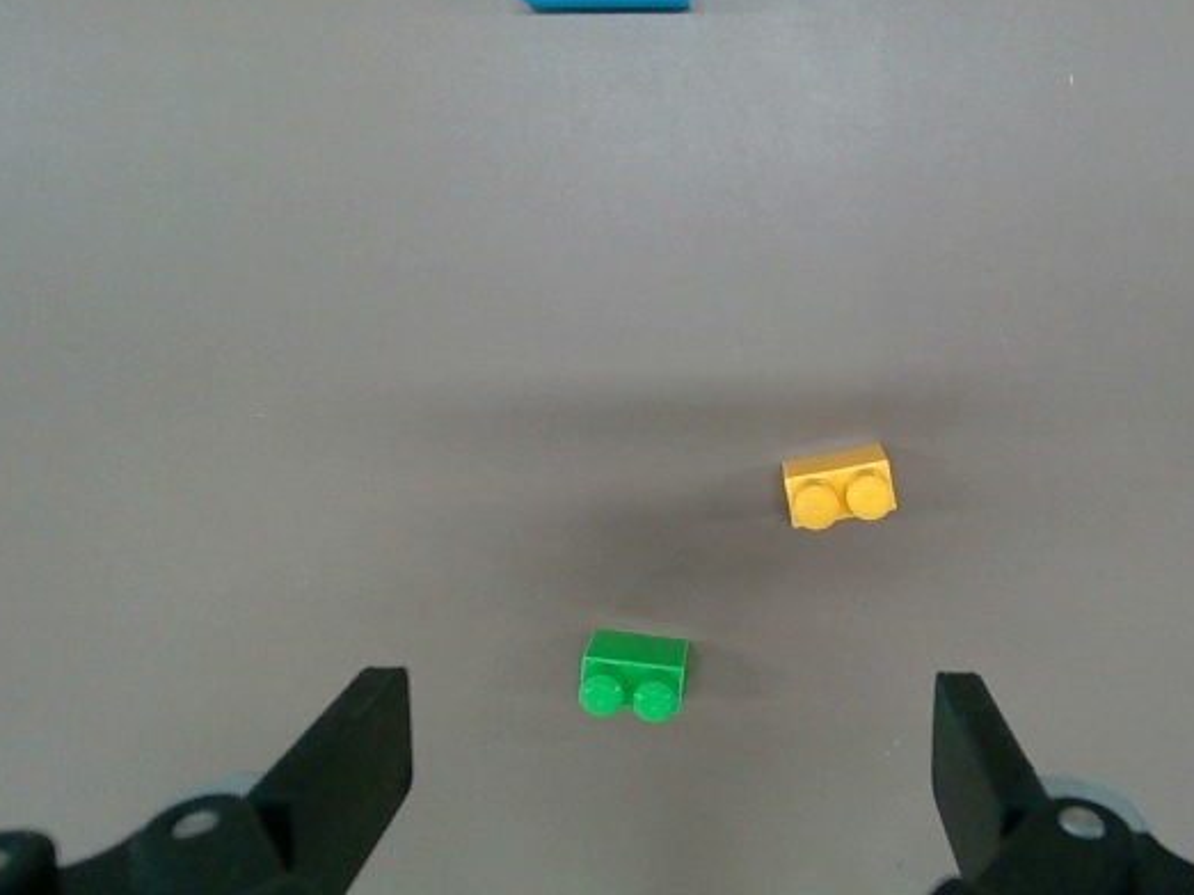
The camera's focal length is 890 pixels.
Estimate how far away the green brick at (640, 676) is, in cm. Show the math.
Actual span ≈ 6.4 cm
Endpoints: (581, 670), (686, 682)
Span in the image = √((686 - 581)² + (682 - 670)²) = 106 px
Depth = focal length × actual span / span in the image = 890 × 6.4 / 106 = 53.7 cm
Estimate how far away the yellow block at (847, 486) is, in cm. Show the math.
Actual span ≈ 6.0 cm
Endpoints: (787, 498), (890, 479)
Span in the image = √((890 - 787)² + (498 - 479)²) = 105 px
Depth = focal length × actual span / span in the image = 890 × 6.0 / 105 = 50.9 cm
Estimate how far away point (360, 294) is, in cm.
53.9
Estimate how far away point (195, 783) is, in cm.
59.2
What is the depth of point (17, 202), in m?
0.530
